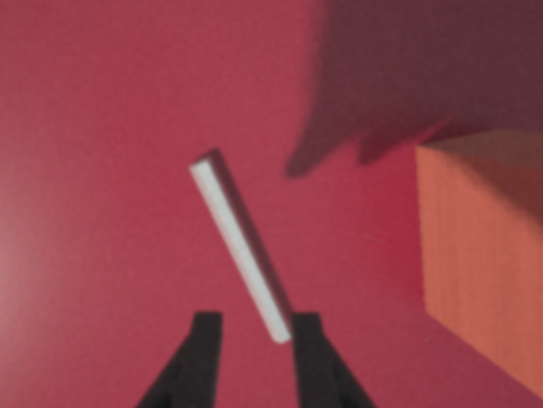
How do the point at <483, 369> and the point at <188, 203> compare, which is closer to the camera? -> The point at <188, 203>.
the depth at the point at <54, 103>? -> Approx. 4.8 inches.
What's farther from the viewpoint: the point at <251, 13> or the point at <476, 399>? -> The point at <476, 399>.
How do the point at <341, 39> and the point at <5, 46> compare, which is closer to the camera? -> The point at <5, 46>.
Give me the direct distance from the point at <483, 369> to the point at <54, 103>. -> Approx. 8.8 inches.
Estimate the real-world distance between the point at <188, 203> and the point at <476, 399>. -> Approx. 7.0 inches.
